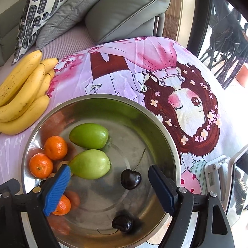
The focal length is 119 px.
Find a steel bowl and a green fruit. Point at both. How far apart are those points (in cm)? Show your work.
Steel bowl: at (160, 124), depth ≈ 13.8 cm
Green fruit: at (91, 166), depth ≈ 13.4 cm
Gap across the image ≈ 9.9 cm
Depth gap = 13.8 − 13.4 = 0.4 cm
Distance = √(gap across the image² + depth gap²) = √(9.9² + 0.4²) = 9.9 cm
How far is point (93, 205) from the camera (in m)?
0.15
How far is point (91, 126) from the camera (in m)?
0.15
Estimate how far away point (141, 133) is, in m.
0.16
